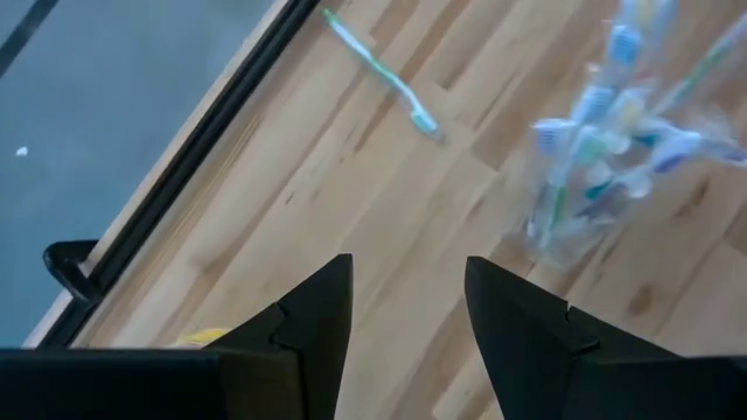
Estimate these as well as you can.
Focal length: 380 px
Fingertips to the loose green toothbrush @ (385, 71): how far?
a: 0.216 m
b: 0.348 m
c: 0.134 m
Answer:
b
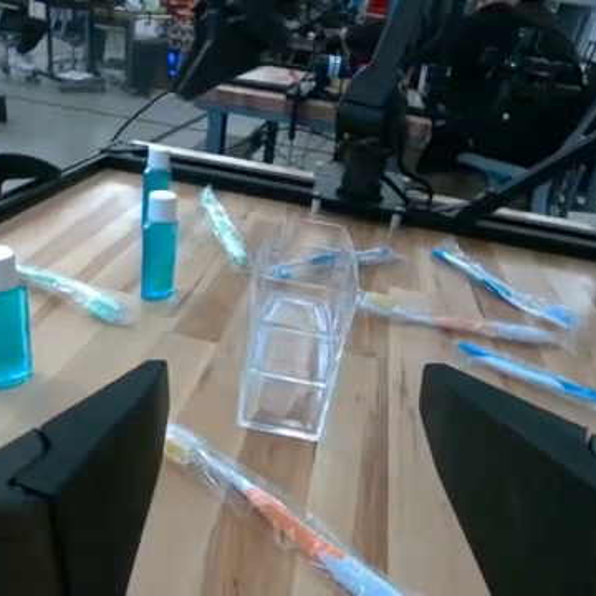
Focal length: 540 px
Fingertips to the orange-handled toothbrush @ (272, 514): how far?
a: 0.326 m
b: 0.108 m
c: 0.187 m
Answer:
c
